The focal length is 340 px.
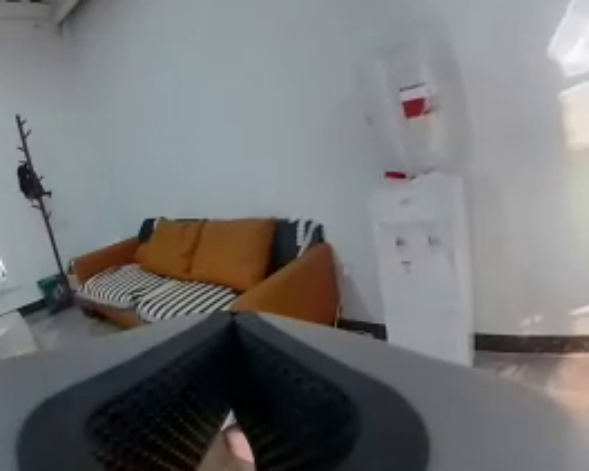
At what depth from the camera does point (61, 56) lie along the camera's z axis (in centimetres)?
247.8

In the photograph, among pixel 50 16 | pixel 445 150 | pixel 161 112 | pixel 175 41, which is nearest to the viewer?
pixel 445 150

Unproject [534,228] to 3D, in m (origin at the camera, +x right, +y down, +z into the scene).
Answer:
(0.937, 0.011, 1.223)

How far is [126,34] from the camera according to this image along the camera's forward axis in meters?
2.007

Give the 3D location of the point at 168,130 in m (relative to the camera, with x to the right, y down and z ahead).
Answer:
(-0.846, -0.689, 2.073)

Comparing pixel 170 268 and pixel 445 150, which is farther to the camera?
pixel 170 268

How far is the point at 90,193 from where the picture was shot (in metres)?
2.878

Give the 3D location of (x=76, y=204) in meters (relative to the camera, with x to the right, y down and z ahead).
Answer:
(-2.054, -0.223, 2.799)

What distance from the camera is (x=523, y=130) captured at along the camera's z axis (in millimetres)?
1115

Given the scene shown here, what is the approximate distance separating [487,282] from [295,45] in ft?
4.480

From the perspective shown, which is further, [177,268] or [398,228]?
[177,268]

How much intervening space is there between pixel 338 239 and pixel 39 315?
2.612 metres

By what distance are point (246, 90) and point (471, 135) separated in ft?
3.672

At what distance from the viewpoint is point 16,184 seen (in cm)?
237.0

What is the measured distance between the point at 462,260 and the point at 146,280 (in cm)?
176.6

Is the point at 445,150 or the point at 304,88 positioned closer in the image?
the point at 445,150

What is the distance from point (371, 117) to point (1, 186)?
3.041 metres

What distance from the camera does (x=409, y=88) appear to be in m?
1.034

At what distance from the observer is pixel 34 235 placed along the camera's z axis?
99.68 inches

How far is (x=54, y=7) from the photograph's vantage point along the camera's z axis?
2.227m

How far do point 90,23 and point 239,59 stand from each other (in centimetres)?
181.4

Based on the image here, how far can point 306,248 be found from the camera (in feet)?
5.594

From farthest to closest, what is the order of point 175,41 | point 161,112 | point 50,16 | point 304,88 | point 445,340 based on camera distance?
point 50,16 → point 161,112 → point 175,41 → point 304,88 → point 445,340
